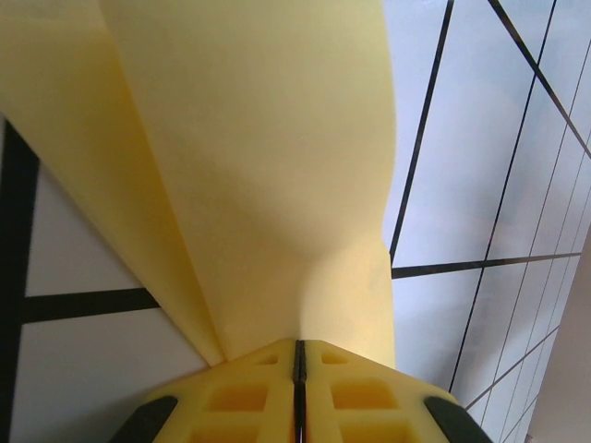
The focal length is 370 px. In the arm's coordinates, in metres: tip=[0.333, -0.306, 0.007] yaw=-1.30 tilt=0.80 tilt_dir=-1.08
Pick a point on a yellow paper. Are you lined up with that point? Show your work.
Yellow paper: at (263, 96)
Spot straight below the gripper: (293, 352)
Error right in the picture ≈ -0.006 m
Error up in the picture ≈ 0.063 m
Picture right, in the arm's axes = (cos(yaw), sin(yaw)) = (cos(-1.30), sin(-1.30)) = (0.267, -0.964)
Picture up, in the arm's axes = (-sin(yaw), cos(yaw)) = (0.964, 0.267)
Move = error right × picture right + error up × picture up = -0.006 × (0.267, -0.964) + 0.063 × (0.964, 0.267) = (0.059, 0.023) m
Goal = tip + move = (0.333, -0.306) + (0.059, 0.023) = (0.392, -0.283) m
Distance to move = √(0.059² + 0.023²) = 0.063 m
Lined up (within 0.02 m)? 0.063 ≥ 0.02, so no
